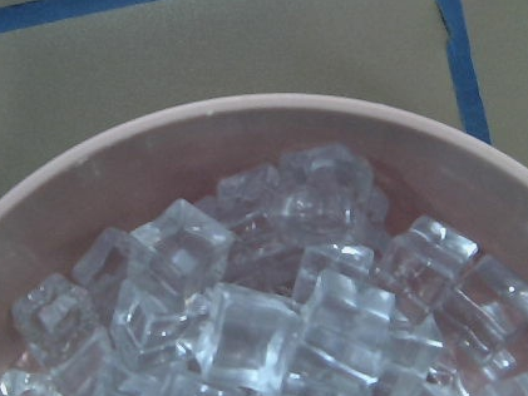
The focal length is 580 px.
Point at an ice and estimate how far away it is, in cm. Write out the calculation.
Position in the image: (57, 320)
Edge pixels: (27, 341), (88, 294)
Span in pixels = sqrt((88 - 27)^2 + (341 - 294)^2) = 77 px
True span: about 2.4 cm
Depth = focal length * true span / span in pixels = 580 * 2.4 / 77 = 18.1 cm
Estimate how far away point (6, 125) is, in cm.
23.4
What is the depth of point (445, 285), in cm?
17.9
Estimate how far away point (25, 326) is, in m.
0.183
